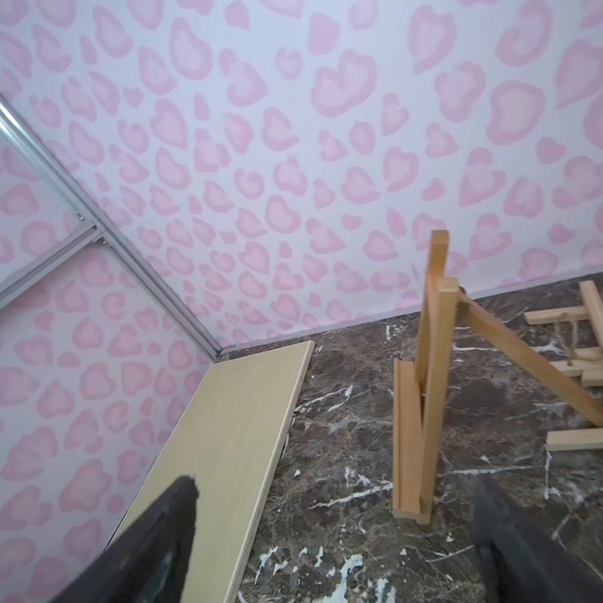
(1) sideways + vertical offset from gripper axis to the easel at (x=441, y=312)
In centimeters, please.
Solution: 8.1 to the right / 3.0 down
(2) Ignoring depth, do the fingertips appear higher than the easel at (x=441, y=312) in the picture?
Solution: no
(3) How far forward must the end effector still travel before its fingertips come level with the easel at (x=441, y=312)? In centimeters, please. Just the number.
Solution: 15.9
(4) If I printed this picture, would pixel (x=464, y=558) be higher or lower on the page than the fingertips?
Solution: lower
